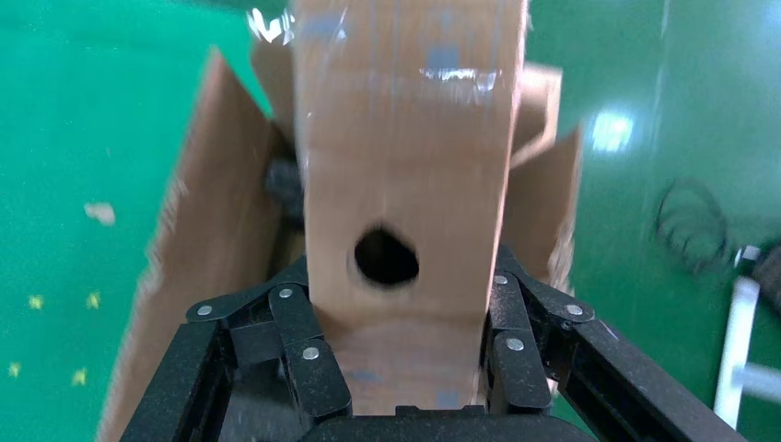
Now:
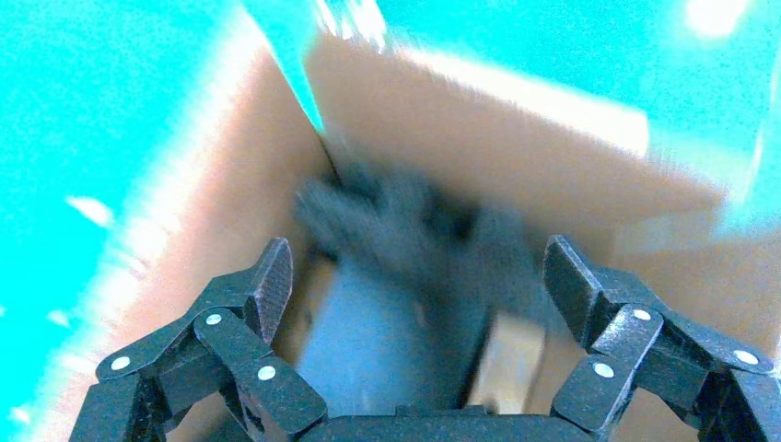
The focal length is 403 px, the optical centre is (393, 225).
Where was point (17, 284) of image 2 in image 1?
[37, 274]
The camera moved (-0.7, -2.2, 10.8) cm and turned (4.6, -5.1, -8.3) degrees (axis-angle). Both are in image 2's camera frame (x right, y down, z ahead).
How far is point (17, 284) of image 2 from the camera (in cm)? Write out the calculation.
Same point in image 1: (37, 274)
Lens distortion: small
With the camera's turn undone = (37, 274) rotated by (-4.6, 5.1, 8.3) degrees = (89, 256)
Parallax in x = 89 - 17 = 72 px
Pixels from centre = 89 - 393 = -304 px
Depth = (focal length * move right - pixels from centre * move ahead) / parallax = (403 * (-0.7) - (-304) * 10.8) / 72 = (-282.1 - (-3283.2)) / 72 = 3001.1 / 72 = 41.7 cm
